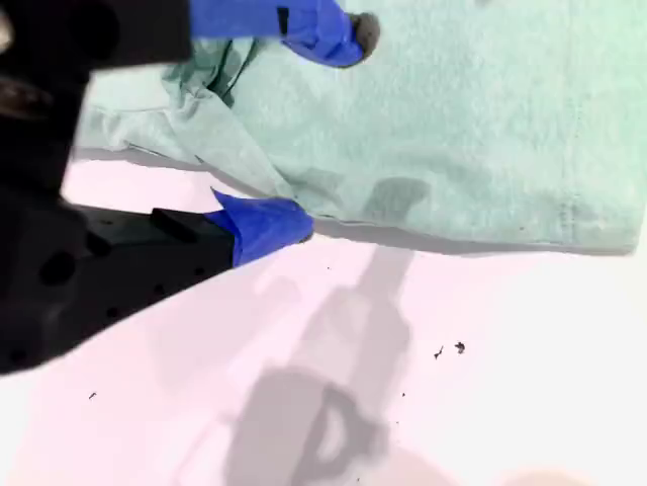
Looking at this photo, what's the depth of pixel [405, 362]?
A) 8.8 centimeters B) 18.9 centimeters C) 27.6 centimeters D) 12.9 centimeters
D
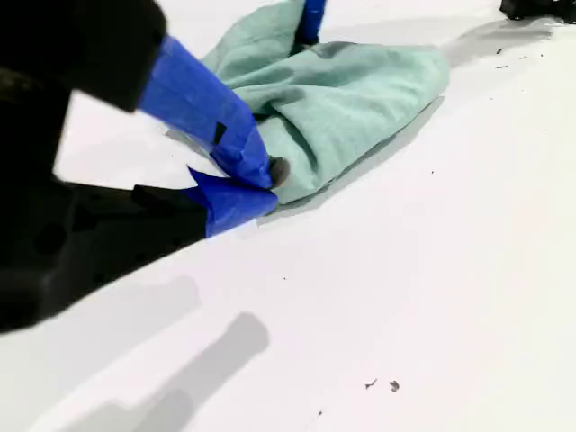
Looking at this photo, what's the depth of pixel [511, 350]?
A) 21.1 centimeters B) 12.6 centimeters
B
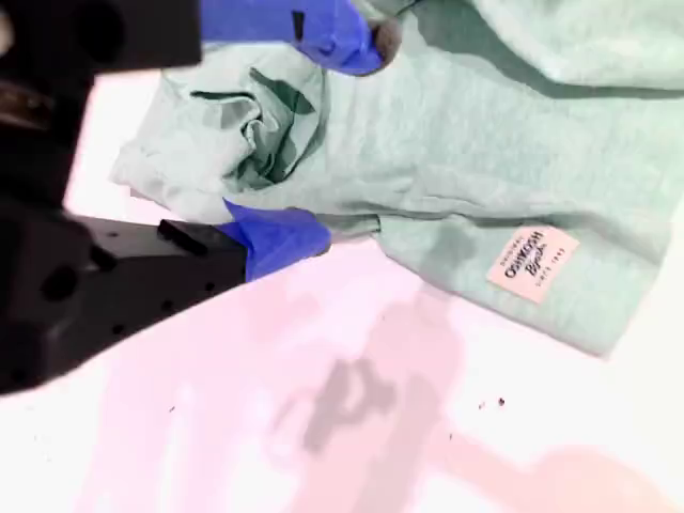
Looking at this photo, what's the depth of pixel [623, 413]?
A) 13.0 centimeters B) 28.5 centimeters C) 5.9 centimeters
A
